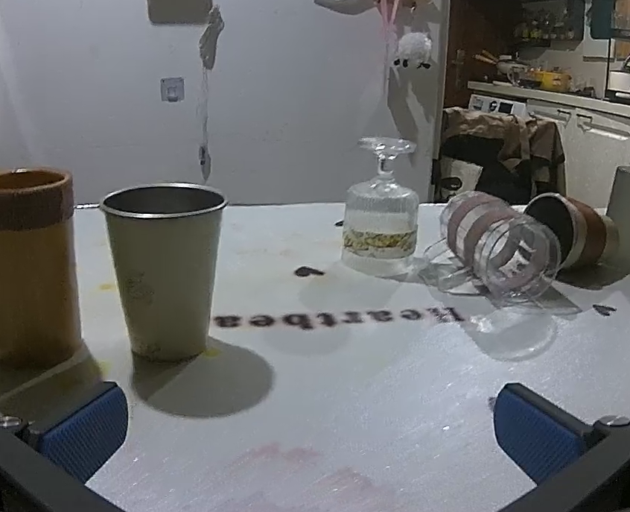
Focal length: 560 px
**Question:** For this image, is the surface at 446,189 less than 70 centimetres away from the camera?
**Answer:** Nope

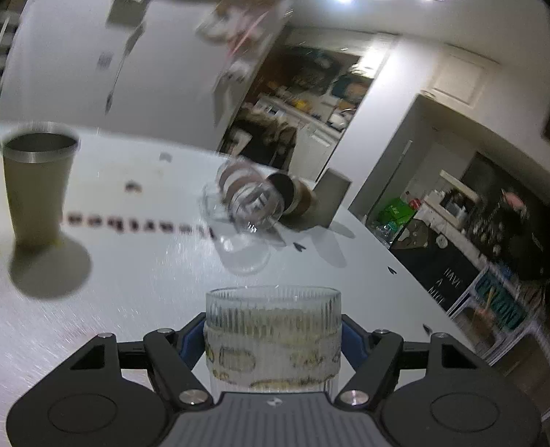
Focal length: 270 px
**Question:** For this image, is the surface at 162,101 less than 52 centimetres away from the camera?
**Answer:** Nope

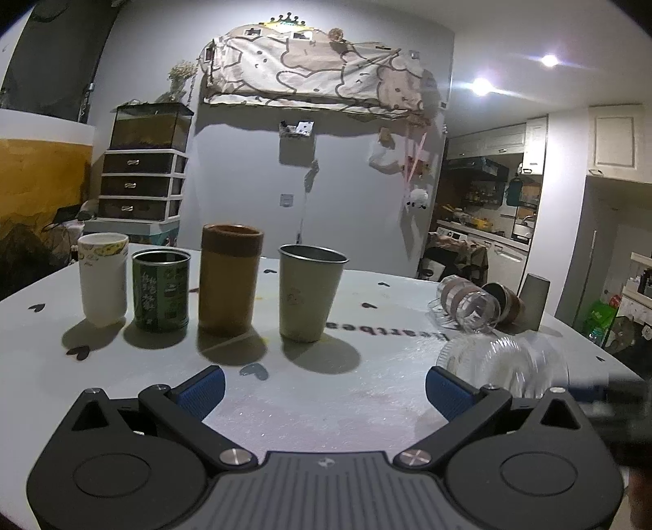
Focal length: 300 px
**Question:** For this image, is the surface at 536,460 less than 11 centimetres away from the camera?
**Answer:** Yep

